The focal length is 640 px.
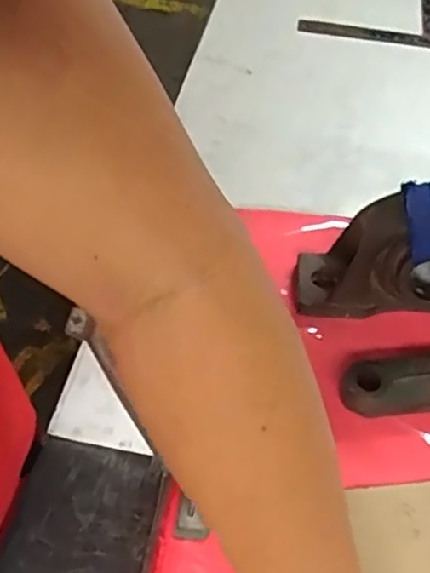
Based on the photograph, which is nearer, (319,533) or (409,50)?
(319,533)

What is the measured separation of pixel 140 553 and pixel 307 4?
98.4cm

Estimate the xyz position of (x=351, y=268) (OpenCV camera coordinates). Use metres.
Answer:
(0.114, -0.015, 0.522)

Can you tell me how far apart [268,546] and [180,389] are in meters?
0.08

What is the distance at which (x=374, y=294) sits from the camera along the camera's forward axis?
533mm

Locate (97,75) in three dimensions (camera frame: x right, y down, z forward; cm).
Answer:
(-3.9, -7.1, 22.1)

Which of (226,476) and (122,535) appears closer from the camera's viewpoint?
(226,476)

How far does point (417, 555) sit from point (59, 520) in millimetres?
260

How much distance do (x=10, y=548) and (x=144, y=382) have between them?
0.898 ft

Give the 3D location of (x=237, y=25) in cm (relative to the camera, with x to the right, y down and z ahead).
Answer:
(4.5, -49.0, 121.0)

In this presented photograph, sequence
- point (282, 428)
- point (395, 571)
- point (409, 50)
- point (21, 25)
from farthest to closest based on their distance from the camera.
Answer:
point (409, 50), point (395, 571), point (282, 428), point (21, 25)

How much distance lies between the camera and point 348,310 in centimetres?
54.9

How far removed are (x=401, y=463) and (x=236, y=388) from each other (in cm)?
26.6

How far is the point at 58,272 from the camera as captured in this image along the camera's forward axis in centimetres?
25.0

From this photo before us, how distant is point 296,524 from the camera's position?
0.907 feet

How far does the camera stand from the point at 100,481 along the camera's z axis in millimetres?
491

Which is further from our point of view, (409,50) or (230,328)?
(409,50)

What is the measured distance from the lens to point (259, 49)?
1179 mm

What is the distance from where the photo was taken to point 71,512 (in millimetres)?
480

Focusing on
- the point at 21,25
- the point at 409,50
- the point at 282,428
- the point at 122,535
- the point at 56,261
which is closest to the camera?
the point at 21,25

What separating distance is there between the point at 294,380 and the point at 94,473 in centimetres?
27.4

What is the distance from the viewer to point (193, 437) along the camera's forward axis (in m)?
0.27

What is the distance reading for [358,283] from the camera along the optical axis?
527 millimetres
